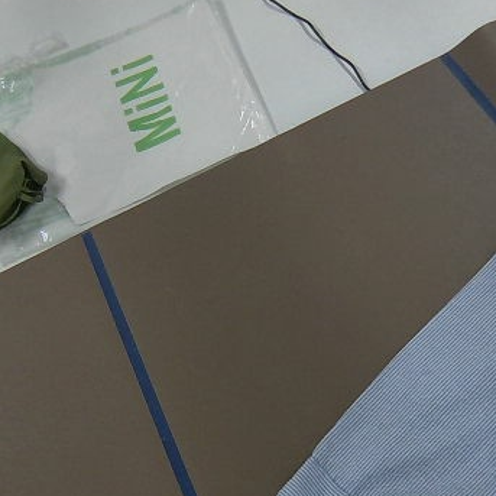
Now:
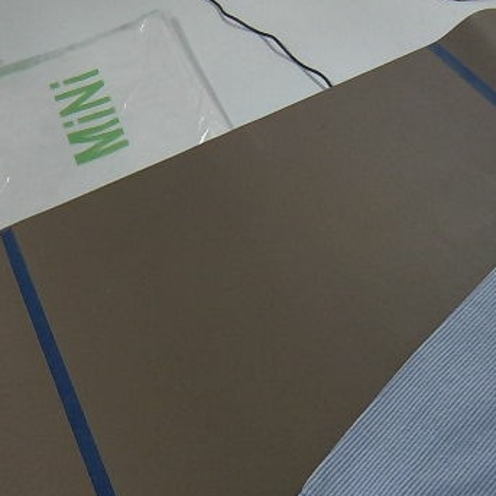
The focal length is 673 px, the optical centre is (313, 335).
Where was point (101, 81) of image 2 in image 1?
[155, 67]
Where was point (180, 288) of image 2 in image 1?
[223, 287]
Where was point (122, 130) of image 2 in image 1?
[174, 118]
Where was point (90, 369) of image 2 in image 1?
[157, 353]
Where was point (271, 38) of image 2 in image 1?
[306, 22]
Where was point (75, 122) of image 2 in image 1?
[134, 109]
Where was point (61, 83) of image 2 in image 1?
[120, 68]
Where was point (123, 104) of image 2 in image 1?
[175, 92]
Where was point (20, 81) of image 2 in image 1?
[85, 67]
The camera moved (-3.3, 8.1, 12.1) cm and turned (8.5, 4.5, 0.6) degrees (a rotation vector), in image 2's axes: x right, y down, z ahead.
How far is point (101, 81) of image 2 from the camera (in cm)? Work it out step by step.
Same point in image 1: (155, 67)
Lens distortion: small
Without the rotation = (155, 67) rotated by (-8.5, -4.5, -0.6) degrees = (104, 175)
Parallax in y = 175 - 81 = 94 px
Pixels from centre = 175 - 335 = -160 px
Depth = (focal length * move down - pixels from centre * move ahead) / parallax = (673 * 8.1 - (-160) * 12.1) / 94 = (5451.3 - (-1936)) / 94 = 7387.3 / 94 = 78.6 cm
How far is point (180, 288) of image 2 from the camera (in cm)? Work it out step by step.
Same point in image 1: (223, 287)
Lens distortion: small
Without the rotation = (223, 287) rotated by (-8.5, -4.5, -0.6) degrees = (168, 388)
Parallax in y = 388 - 288 = 100 px
Pixels from centre = 388 - 335 = 53 px
Depth = (focal length * move down - pixels from centre * move ahead) / parallax = (673 * 8.1 - 53 * 12.1) / 100 = (5451.3 - 641.3) / 100 = 4810 / 100 = 48.1 cm
